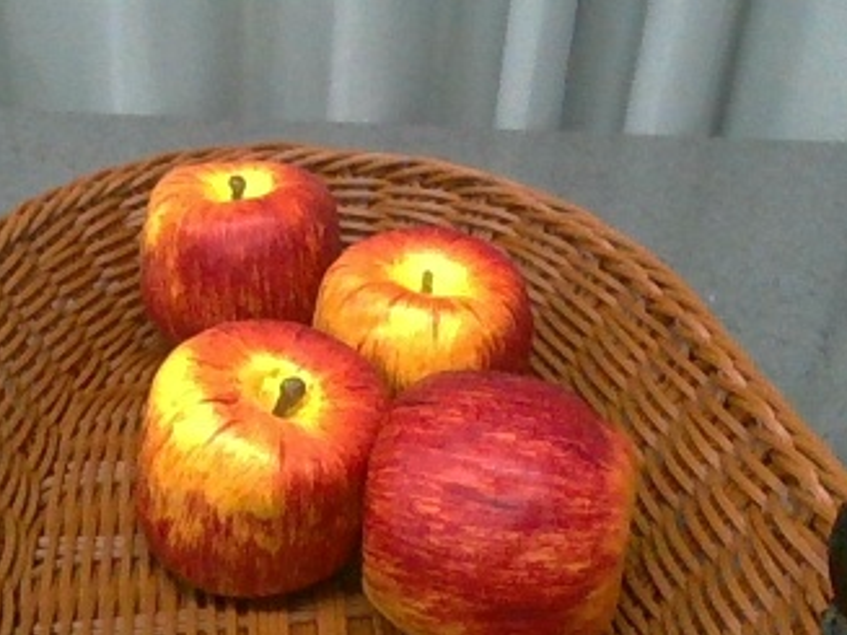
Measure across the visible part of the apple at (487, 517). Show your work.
Real size ≈ 5.9 cm
Edge pixels: (366, 499), (627, 539)
Apparent size = √((627 − 366)² + (539 − 499)²) = 264 px
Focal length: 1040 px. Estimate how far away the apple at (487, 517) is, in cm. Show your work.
Distance from the camera = focal length × real size ÷ apparent size = 1040 × 5.9 ÷ 264 = 23.2 cm
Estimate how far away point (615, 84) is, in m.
0.65
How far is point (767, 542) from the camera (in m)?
0.24
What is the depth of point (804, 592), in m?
0.23
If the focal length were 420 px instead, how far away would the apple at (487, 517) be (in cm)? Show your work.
Distance from the camera = focal length × real size ÷ apparent size = 420 × 5.9 ÷ 264 = 9.4 cm
